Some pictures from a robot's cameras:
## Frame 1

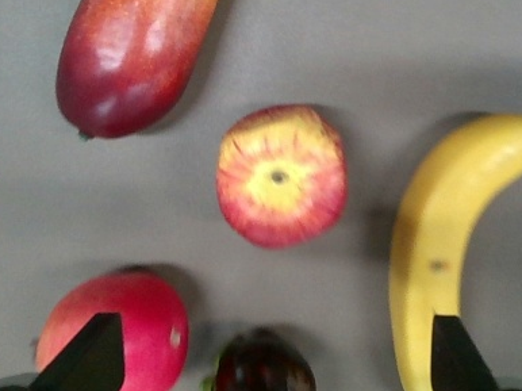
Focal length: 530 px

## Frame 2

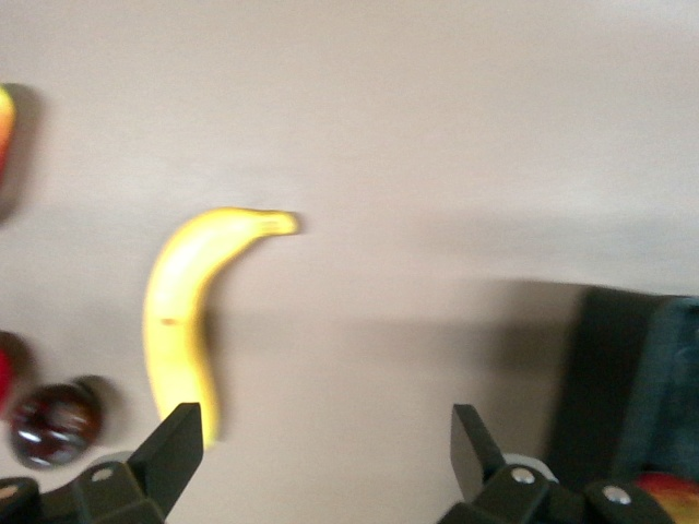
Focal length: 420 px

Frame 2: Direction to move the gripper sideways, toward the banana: left.
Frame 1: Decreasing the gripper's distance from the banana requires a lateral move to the right.
